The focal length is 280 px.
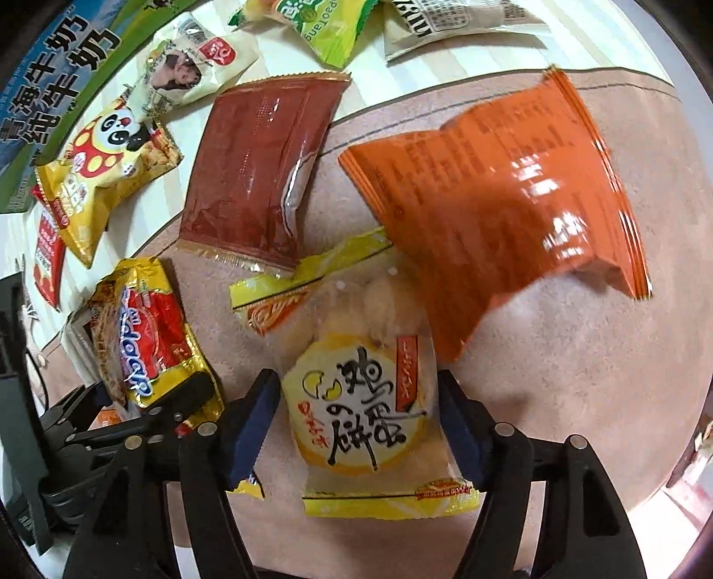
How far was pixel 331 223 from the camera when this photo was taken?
11.8 centimetres

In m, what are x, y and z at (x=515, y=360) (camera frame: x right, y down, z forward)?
(0.075, 0.027, 0.112)

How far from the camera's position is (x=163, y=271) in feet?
0.432

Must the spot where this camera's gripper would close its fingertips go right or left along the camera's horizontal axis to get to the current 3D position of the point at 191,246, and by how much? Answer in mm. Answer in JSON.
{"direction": "left", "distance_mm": 88}

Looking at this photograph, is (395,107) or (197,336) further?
(197,336)

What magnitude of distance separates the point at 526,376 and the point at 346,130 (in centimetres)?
14.1

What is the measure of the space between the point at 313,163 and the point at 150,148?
113mm

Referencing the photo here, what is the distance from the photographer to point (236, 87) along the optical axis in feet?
0.344

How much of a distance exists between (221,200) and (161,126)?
0.082 meters

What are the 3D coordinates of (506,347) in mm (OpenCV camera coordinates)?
(70, 20, 112)

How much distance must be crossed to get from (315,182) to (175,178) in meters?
0.086

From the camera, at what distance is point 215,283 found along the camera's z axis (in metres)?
0.133

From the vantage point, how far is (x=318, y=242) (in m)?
0.121

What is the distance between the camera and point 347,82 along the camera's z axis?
3.85 inches

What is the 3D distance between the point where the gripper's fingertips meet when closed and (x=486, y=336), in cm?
6.4

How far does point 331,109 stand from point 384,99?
24mm

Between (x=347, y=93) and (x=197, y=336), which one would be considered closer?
(x=347, y=93)

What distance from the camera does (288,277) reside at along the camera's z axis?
11.9 cm

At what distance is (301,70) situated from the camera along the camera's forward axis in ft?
0.326

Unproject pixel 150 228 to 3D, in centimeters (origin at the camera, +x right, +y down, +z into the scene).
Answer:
(-12.6, -4.5, 12.9)

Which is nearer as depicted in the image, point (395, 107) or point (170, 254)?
point (395, 107)

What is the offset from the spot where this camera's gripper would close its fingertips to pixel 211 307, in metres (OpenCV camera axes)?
(-0.080, -0.034, 0.006)

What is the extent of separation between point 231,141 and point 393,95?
82 millimetres

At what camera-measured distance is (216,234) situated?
0.121 metres
